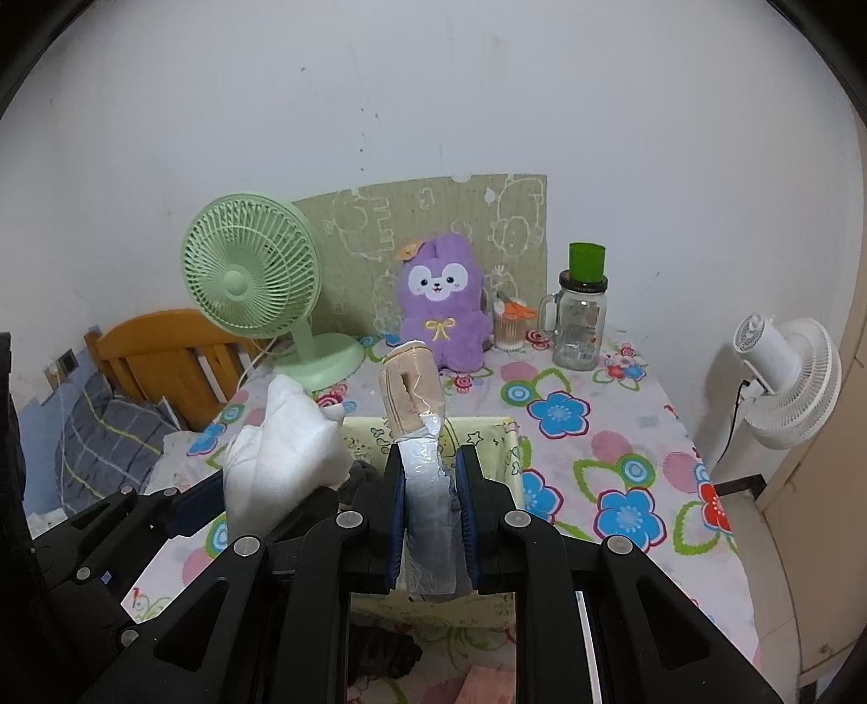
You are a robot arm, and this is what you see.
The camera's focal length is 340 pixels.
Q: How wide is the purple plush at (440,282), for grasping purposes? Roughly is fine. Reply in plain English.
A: I'd estimate 12 cm.
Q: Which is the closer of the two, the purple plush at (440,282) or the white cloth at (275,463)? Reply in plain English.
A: The white cloth, by the look of it.
